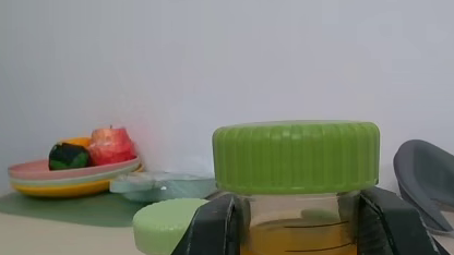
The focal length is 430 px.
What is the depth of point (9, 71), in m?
0.83
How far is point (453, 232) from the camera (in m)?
0.41
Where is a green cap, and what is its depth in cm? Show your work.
Position in the image: (287, 156)
Endpoints: (214, 159), (378, 155)
Size in the image = sqrt((378 - 214)^2 + (159 - 155)^2) = 164 px
Actual size ≈ 3.3 cm
Depth = focal length * actual size / size in the image = 430 * 3.3 / 164 = 8.7 cm
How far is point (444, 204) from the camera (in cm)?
47.2
